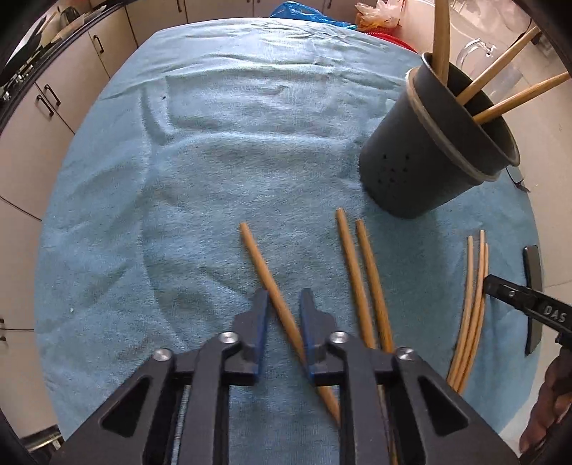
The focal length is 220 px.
Q1. Is the cup seen at [429, 157] nearer the camera than pixel [163, 127], or is it the reverse? Answer in a sentence.
A1. For the cup seen at [429, 157] versus pixel [163, 127], closer to the camera is the cup seen at [429, 157].

Q2. Is pixel [464, 287] more than 0.06 m from where the picture was taken? True or false?
A2. true

Q3. What depth does the camera see the blue towel seen at [221, 150] at in m? Answer in a sentence.
A3. The blue towel seen at [221, 150] sits 0.149 m from the camera.

Q4. Judging from the image, how far is pixel [464, 287] from the cup seen at [429, 157] in m? Answer in a sentence.
A4. Taking depth into account, pixel [464, 287] and the cup seen at [429, 157] are 0.132 m apart.

Q5. What's the distance to pixel [109, 268] from the camera position in m? Answer in a sentence.
A5. In this image, the depth of pixel [109, 268] is roughly 0.117 m.

Q6. Which is nearer in depth, pixel [252, 116] or pixel [95, 241]? Answer in a sentence.
A6. Looking at pixel [252, 116] and pixel [95, 241], the camera sits closer to pixel [95, 241].

